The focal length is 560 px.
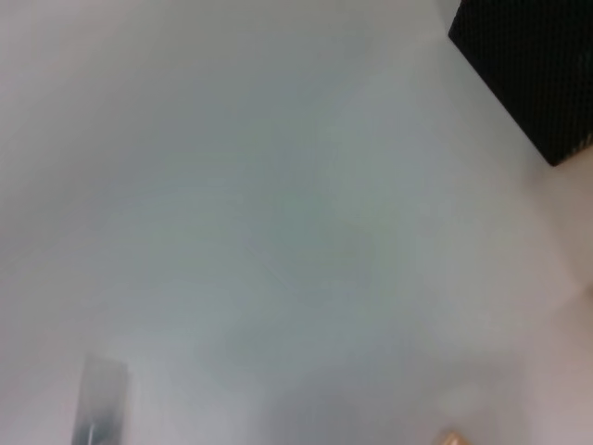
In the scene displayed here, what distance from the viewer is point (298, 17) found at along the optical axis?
0.789 feet

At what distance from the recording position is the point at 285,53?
0.770 feet

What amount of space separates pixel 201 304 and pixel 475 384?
10.0cm

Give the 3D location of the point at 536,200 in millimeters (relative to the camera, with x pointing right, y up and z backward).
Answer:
(89, 9, -215)

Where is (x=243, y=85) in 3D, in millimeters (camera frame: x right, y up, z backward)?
(-24, 57, -230)

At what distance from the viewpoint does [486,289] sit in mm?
205

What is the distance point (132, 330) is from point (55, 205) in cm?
5.8

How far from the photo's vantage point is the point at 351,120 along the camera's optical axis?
226 mm

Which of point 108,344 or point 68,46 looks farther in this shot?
point 68,46

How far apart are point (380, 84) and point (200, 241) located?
9.7 cm

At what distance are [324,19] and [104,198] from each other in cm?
11.8

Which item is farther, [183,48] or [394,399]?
[183,48]

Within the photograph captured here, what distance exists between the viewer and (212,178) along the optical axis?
0.218 m

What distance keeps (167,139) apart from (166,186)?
2.0 cm

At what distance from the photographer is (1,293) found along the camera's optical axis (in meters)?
0.204

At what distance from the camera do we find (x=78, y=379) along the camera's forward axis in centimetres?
19.5

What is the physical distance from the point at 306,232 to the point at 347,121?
49mm

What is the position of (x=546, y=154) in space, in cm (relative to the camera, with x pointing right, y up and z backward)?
(9.4, 2.7, -21.8)

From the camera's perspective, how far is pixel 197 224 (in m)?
0.212

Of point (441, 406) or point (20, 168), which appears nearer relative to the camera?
point (441, 406)

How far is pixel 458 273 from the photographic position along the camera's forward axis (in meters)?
0.207
